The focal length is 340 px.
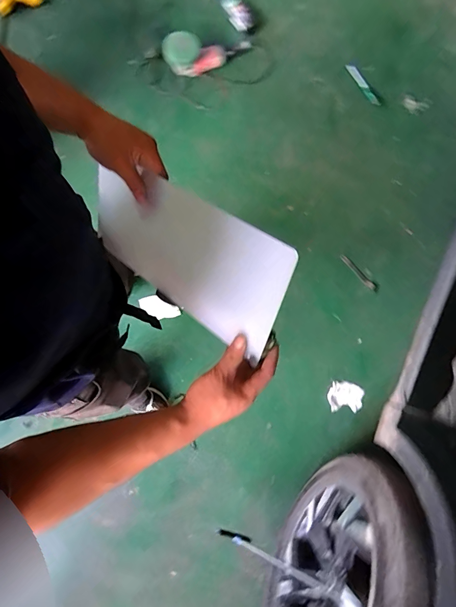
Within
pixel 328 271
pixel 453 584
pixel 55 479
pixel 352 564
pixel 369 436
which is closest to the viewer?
pixel 55 479

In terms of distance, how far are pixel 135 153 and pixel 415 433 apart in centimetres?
97.6

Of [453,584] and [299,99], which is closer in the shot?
[453,584]

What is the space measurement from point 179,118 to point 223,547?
1.958 metres

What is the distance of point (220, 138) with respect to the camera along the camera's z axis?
1.685 meters

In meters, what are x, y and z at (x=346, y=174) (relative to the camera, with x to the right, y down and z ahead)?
(0.596, -0.650, 1.714)

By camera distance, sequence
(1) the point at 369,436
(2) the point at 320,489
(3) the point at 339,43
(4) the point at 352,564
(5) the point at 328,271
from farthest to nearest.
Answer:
(3) the point at 339,43 → (5) the point at 328,271 → (1) the point at 369,436 → (2) the point at 320,489 → (4) the point at 352,564

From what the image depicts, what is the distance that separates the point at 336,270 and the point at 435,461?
96.6cm

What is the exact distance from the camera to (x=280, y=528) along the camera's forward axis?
137.2 cm

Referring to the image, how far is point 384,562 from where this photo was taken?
0.821 m

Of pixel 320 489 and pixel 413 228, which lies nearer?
pixel 320 489

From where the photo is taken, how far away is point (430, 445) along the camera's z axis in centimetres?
85.6

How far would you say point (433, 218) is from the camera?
1.691 metres

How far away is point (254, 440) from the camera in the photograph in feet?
4.822

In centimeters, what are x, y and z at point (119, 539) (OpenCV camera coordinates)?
(-41.2, 89.9, 129.8)

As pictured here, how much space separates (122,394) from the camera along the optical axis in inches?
28.48

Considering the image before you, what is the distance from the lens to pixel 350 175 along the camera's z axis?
1716mm

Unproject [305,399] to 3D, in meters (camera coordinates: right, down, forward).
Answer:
(0.341, 0.421, 1.494)

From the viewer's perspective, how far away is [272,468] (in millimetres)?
1452

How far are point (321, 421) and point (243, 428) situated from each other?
336 millimetres

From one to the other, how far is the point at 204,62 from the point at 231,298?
1.696m

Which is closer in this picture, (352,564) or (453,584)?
(453,584)

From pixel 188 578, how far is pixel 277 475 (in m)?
0.506
